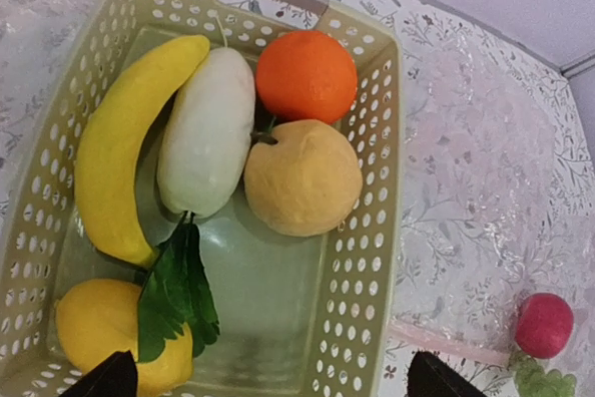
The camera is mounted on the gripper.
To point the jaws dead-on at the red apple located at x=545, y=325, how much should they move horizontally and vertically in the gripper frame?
12.0 in to the right, 6.2 in down
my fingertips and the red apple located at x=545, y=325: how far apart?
~14.4 in
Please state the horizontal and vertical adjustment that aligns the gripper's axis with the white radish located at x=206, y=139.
1.5 in to the left, 1.4 in up
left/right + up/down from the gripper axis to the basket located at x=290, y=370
0.6 in to the right, 5.1 in down
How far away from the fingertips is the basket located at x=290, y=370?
~6.4 in
